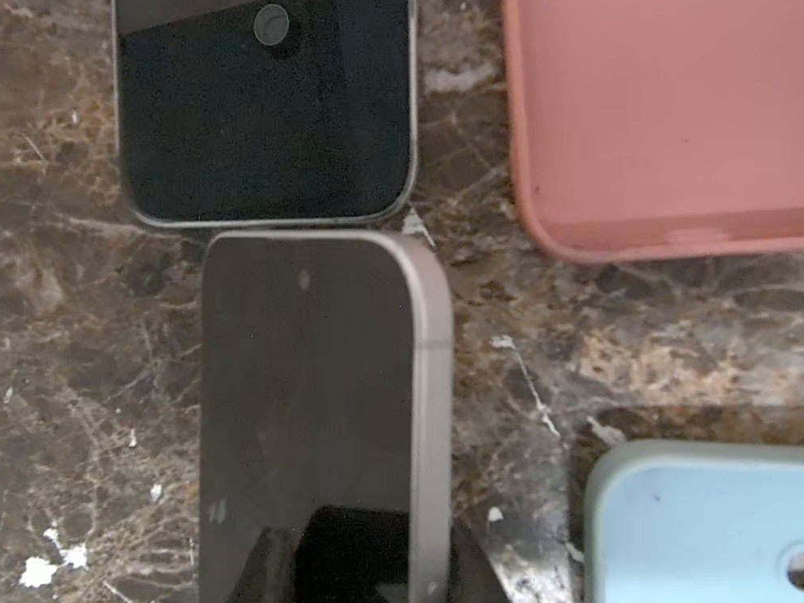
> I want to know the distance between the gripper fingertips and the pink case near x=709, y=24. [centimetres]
11.8 cm
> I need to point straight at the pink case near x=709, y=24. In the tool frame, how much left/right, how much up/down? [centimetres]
7.1 cm to the right / 7.7 cm up
